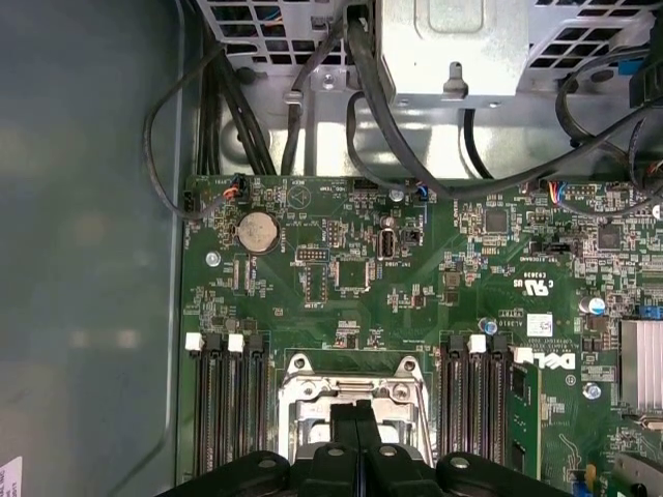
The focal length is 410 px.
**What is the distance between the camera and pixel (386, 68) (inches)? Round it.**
5 in

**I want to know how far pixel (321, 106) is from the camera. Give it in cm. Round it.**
23 cm

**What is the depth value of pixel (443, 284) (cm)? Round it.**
21 cm

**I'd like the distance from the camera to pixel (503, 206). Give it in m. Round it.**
0.21 m

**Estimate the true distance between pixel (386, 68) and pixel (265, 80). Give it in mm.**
121 mm

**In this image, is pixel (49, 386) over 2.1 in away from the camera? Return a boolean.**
True

